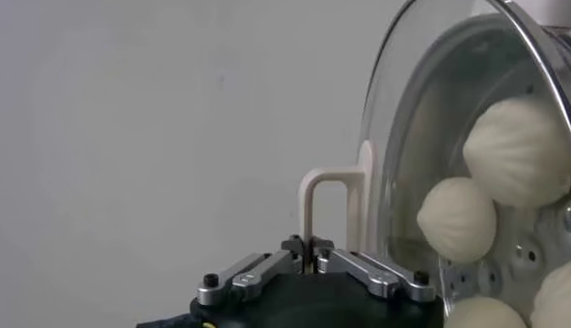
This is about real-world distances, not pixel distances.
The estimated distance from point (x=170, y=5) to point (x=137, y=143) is 23.9 cm.
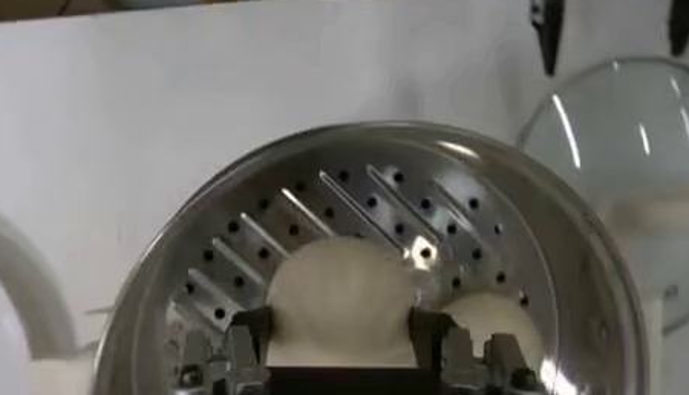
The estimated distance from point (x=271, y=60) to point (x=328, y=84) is 5.5 cm.
